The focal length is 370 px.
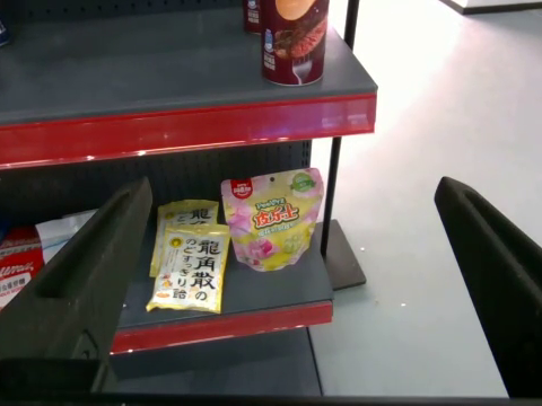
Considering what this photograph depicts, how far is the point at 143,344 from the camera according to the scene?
2.168 feet

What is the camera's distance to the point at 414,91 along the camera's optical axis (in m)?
2.235

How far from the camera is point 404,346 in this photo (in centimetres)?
118.3

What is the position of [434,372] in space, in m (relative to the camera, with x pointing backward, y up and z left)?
(-1.131, -0.517, -0.493)

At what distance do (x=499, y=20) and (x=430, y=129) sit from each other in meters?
1.705

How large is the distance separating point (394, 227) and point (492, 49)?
1912 mm

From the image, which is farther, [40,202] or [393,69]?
[393,69]

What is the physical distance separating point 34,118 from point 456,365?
50.03 inches

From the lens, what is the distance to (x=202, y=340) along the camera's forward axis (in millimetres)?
677

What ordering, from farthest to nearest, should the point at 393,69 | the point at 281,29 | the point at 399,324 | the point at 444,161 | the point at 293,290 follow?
the point at 393,69 → the point at 444,161 → the point at 399,324 → the point at 293,290 → the point at 281,29

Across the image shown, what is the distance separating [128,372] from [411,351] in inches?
33.44

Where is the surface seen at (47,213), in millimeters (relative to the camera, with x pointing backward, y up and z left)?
(-802, -24, 494)

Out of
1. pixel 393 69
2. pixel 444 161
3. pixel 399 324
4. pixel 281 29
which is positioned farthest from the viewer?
pixel 393 69

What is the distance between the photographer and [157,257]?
727 millimetres

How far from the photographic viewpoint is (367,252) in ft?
4.754

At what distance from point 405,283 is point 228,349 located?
696 millimetres

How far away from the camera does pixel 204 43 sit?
469mm

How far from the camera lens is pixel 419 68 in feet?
7.975

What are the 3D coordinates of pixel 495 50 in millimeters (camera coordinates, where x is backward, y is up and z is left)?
(-2605, 1068, -1559)

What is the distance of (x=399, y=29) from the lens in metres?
2.799

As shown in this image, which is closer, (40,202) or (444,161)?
(40,202)

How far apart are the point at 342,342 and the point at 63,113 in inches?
42.79
